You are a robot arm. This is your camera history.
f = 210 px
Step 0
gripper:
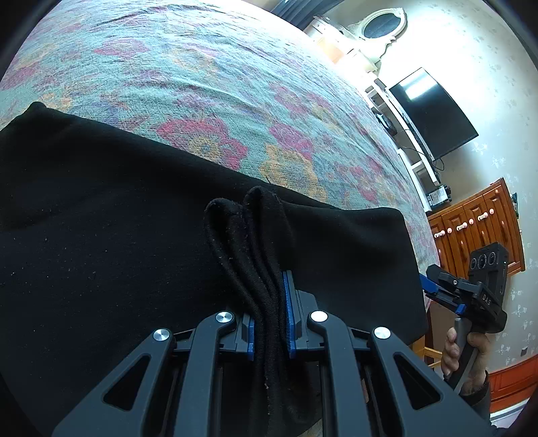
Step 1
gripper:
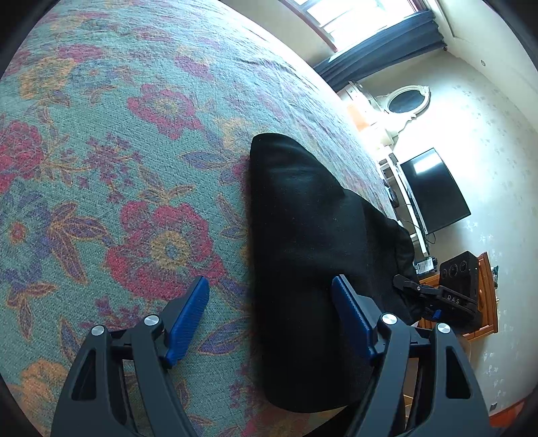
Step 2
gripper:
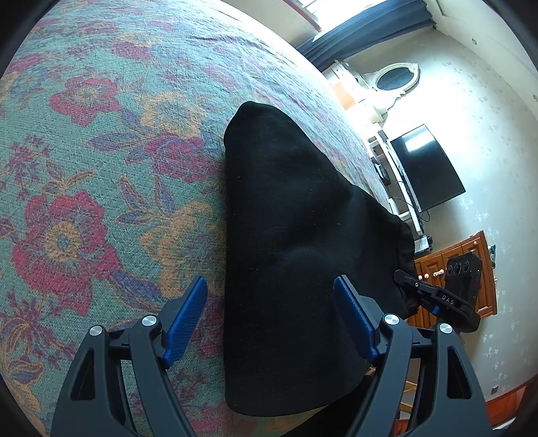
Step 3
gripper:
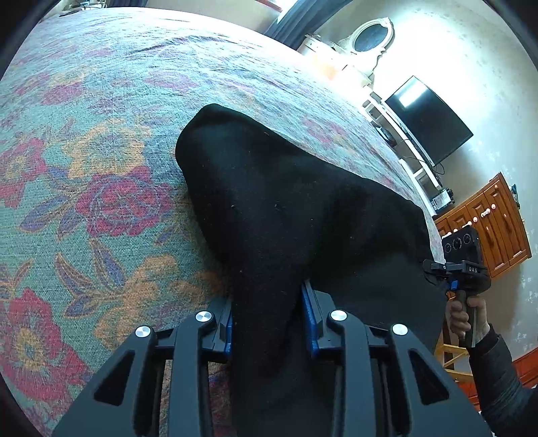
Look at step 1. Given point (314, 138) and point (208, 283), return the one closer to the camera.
point (208, 283)
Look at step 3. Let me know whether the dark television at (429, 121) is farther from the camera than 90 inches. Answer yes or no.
no
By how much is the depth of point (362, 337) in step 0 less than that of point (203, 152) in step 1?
3.5 inches
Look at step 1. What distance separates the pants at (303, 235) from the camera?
5.5 inches
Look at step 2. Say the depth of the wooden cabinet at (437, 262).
44.6 inches
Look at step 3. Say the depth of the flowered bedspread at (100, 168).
4.0 inches
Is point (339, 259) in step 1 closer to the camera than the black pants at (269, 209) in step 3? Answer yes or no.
no
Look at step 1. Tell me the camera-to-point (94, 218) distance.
3.3 inches
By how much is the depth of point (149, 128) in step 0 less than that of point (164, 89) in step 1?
1.5 inches
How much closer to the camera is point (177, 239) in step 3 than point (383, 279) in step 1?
4.3 inches
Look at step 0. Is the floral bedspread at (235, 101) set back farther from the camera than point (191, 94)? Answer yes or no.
yes
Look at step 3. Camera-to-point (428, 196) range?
52.8 inches
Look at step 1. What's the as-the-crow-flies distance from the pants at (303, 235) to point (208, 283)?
2.8 inches
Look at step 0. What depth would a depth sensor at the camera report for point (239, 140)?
6.5 inches
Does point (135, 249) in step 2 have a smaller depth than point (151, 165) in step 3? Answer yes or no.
yes
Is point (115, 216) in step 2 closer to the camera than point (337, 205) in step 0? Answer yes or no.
yes
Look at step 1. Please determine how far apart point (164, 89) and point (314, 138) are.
12.3 inches
